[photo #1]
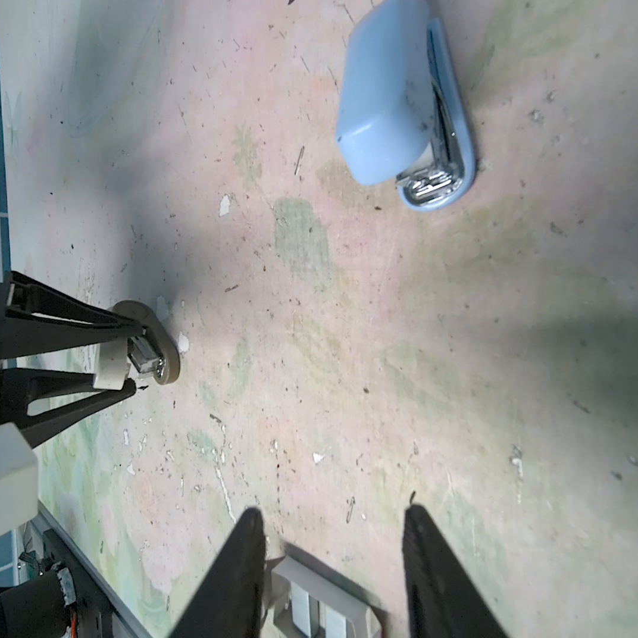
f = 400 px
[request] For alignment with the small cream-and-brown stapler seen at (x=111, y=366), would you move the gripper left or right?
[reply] Left
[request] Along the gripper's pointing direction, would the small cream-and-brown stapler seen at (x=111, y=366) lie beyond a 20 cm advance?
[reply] No
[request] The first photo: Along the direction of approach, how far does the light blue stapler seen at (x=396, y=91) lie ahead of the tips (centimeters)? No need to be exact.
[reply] 6 cm
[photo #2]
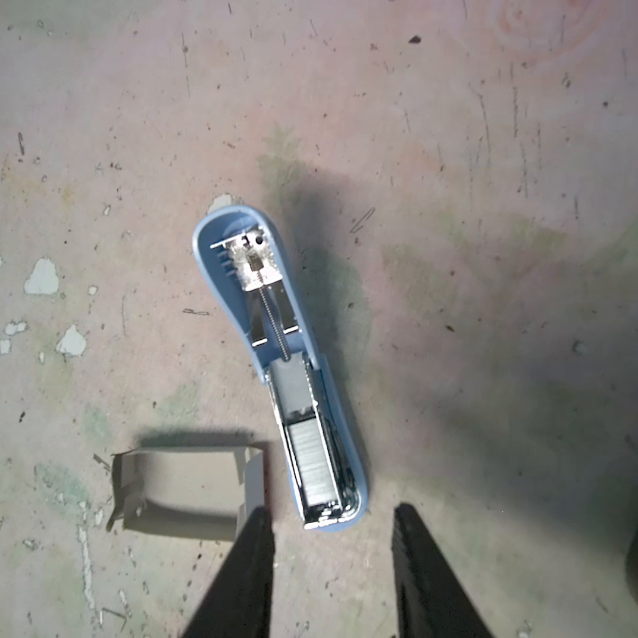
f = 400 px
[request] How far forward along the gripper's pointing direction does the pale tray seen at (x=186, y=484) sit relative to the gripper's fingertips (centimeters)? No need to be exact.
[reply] 6 cm
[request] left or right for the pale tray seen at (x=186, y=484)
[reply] Left
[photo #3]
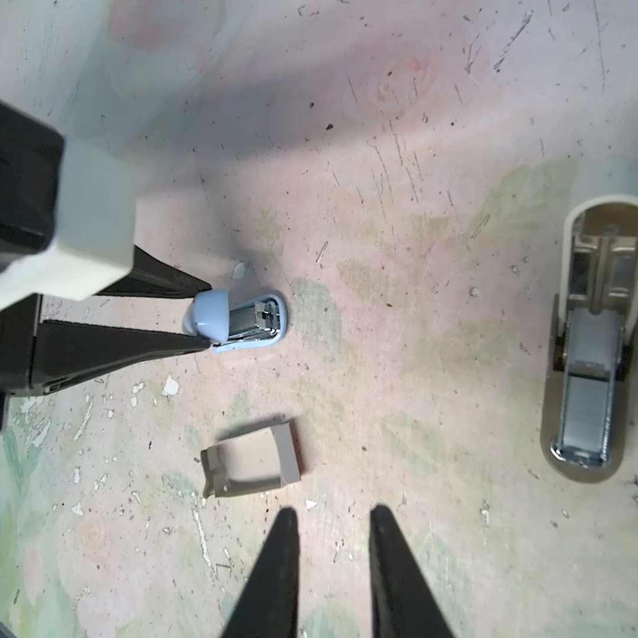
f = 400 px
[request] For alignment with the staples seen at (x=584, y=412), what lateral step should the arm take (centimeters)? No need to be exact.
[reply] Right by 10 cm
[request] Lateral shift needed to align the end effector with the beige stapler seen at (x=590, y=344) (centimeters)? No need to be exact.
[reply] Right by 10 cm
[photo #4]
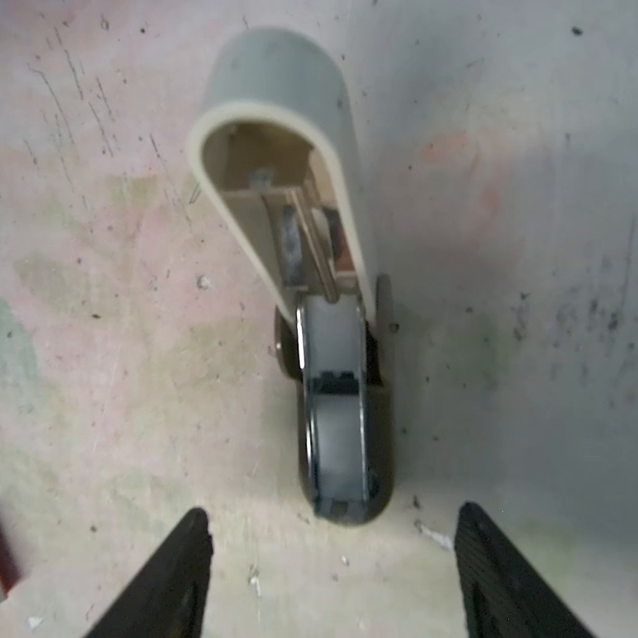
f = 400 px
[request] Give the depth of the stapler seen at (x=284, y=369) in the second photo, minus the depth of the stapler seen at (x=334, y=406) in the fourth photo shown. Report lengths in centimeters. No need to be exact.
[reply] 4 cm
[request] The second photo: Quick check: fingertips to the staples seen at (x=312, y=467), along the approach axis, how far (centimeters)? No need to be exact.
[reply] 4 cm
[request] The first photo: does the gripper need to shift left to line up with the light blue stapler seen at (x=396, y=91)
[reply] No
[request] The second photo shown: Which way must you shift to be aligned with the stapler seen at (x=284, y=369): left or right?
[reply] Left
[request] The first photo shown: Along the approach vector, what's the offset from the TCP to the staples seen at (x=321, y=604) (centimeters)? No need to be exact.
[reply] 4 cm
